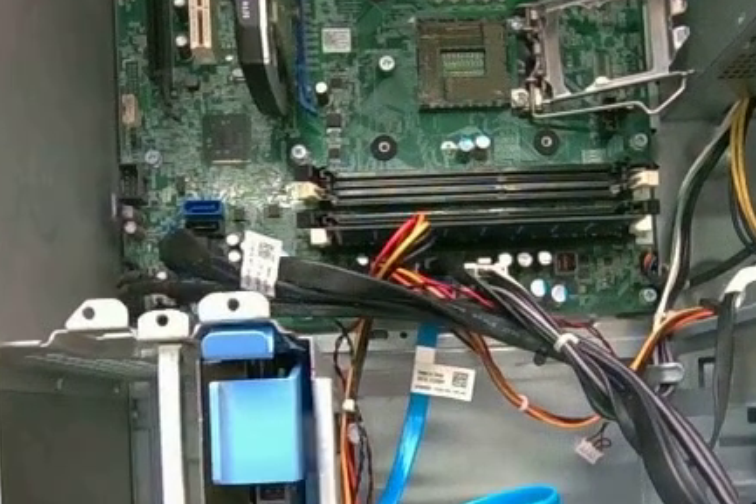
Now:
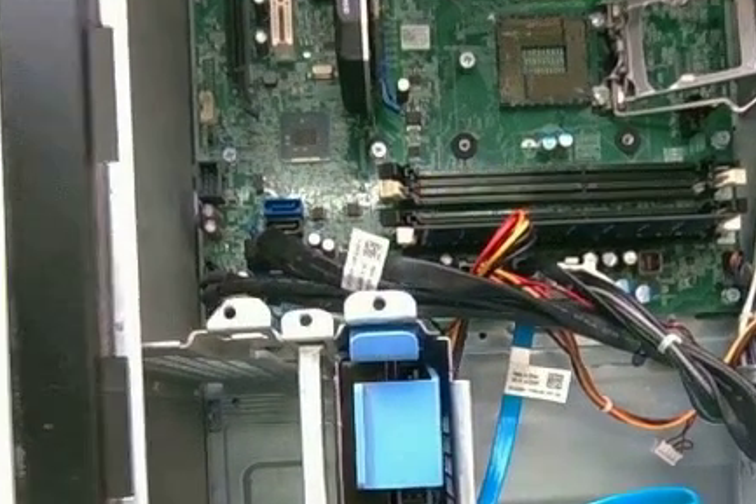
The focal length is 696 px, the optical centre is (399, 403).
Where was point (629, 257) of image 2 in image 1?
[544, 257]
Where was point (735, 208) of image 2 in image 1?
[647, 209]
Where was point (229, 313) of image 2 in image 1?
[88, 313]
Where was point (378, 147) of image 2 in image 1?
[298, 149]
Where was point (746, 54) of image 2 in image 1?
[658, 58]
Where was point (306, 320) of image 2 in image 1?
[163, 320]
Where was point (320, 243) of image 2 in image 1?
[238, 244]
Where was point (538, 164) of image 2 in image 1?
[457, 166]
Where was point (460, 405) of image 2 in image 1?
[321, 403]
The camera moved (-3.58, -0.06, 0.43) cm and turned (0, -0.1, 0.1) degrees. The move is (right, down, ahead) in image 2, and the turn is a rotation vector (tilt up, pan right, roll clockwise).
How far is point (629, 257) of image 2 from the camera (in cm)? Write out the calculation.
Match in image 1: (544, 257)
Lens distortion: small
Without the rotation = (544, 257) rotated by (0, 0.1, -0.1) degrees = (545, 257)
Shift in x = 545 - 629 = -84 px
Pixels from centre = 545 - 399 = 146 px
Depth = (focal length × move right - pixels from centre × move ahead) / shift = (696 × (-3.58) - 146 × 0.43) / (-84) = (-2491.68 - 62.78) / (-84) = -2554.46 / (-84) = 30.4 cm
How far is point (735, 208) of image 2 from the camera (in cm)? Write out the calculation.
Match in image 1: (647, 209)
Lens distortion: small
Without the rotation = (647, 209) rotated by (0, 0.1, -0.1) degrees = (648, 208)
Shift in x = 648 - 735 = -87 px
Pixels from centre = 648 - 399 = 249 px
Depth = (focal length × move right - pixels from centre × move ahead) / shift = (696 × (-3.58) - 249 × 0.43) / (-87) = (-2491.68 - 107.07) / (-87) = -2598.75 / (-87) = 29.9 cm
